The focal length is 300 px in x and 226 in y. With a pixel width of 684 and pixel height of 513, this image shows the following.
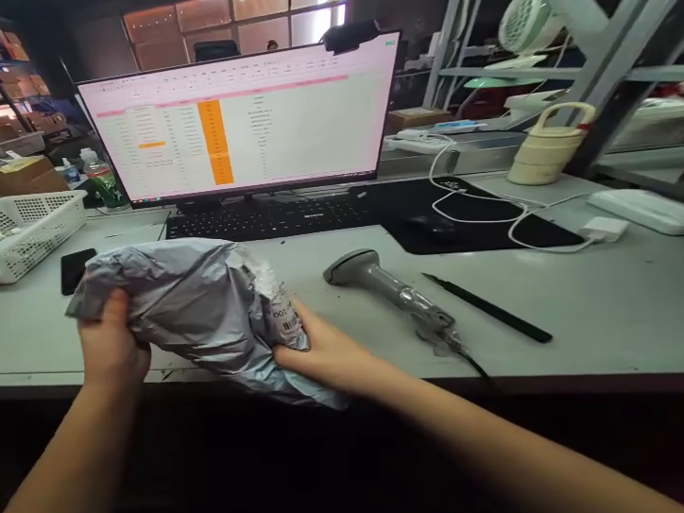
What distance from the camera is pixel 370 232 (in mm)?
645

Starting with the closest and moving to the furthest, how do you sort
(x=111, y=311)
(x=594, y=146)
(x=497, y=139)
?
1. (x=111, y=311)
2. (x=594, y=146)
3. (x=497, y=139)

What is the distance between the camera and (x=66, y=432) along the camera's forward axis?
0.199m

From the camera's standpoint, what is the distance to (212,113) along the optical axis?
48.6 cm

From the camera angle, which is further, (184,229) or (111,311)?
(184,229)

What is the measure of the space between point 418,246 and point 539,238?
7.34 inches

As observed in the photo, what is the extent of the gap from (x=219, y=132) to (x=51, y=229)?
0.492 m

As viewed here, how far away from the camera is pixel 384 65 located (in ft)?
1.803

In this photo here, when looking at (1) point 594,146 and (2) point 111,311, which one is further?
(1) point 594,146

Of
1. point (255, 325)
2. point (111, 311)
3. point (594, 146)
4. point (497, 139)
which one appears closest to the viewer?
point (111, 311)

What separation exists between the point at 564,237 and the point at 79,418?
761mm

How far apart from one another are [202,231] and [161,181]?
0.171 m

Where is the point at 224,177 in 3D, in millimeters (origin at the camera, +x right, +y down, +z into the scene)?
(-232, -223, 588)

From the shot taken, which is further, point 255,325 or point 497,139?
point 497,139

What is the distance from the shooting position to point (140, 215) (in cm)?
68.1

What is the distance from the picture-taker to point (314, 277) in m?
0.524

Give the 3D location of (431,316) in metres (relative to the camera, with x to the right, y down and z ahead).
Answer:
(0.090, 0.087, 0.413)

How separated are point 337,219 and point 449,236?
0.187m

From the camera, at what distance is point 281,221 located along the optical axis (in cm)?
64.2

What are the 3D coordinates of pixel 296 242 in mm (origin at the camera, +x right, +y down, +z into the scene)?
(-84, -37, 612)

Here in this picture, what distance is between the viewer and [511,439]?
29.2cm

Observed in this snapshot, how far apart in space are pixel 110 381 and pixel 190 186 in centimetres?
52.0

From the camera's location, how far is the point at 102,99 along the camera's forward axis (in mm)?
389
